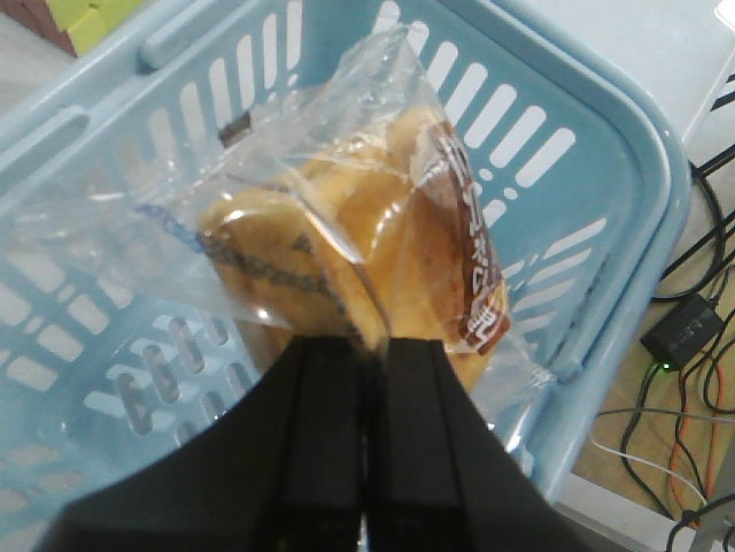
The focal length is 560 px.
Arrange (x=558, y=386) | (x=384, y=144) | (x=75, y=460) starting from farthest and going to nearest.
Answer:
(x=75, y=460) → (x=558, y=386) → (x=384, y=144)

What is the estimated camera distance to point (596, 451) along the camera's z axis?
1.21m

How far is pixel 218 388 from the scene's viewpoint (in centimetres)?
35.1

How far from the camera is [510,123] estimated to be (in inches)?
12.23

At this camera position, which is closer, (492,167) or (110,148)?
(110,148)

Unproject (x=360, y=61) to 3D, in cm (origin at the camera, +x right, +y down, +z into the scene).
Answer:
(-0.2, -5.6, 16.7)

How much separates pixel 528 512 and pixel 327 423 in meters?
0.03

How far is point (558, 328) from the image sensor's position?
9.74 inches

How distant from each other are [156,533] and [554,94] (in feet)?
0.90

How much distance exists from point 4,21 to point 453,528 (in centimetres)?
49.0

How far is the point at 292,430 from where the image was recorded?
0.269ft

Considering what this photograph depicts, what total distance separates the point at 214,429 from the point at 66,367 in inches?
10.72

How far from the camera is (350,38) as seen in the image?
314 millimetres

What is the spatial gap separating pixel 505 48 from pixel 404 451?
24.9 centimetres

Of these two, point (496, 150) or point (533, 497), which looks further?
point (496, 150)

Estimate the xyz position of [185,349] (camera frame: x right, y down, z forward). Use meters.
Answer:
(-0.114, 0.060, 0.355)

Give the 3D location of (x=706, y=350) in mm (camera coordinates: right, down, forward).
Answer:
(789, 226, 1332)

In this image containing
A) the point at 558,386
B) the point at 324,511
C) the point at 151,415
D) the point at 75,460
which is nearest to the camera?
the point at 324,511

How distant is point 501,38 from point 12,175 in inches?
8.67

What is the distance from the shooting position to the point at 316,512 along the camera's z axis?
2.72 inches

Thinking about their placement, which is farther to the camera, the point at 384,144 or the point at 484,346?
the point at 484,346

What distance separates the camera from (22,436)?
11.41 inches

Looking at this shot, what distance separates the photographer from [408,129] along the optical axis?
0.14m
